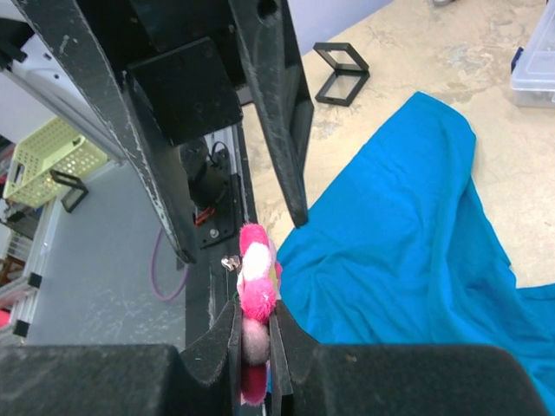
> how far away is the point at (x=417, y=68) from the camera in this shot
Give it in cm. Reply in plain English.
The camera sees the point at (x=417, y=68) at a depth of 58.0 cm.
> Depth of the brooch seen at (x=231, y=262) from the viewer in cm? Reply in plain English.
The brooch seen at (x=231, y=262) has a depth from the camera of 54.9 cm.
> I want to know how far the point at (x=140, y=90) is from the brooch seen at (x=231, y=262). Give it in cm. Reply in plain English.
A straight line from the point at (x=140, y=90) to the brooch seen at (x=231, y=262) would be 40.4 cm long.
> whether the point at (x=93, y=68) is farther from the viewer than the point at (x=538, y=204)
Nope.
